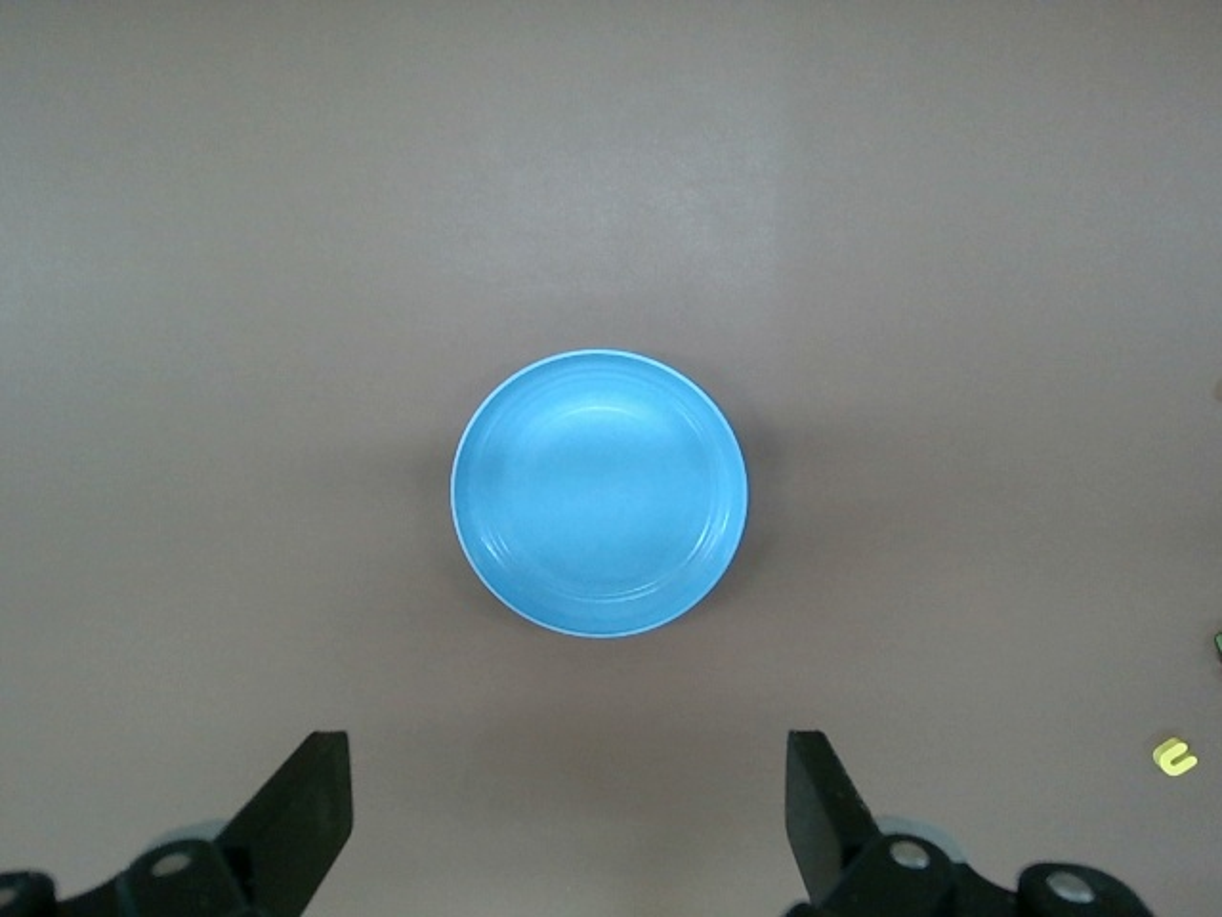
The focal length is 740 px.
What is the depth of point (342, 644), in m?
0.546
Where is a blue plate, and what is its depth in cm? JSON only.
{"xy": [600, 478], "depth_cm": 51.5}
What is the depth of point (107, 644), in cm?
54.9
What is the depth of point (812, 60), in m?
0.465
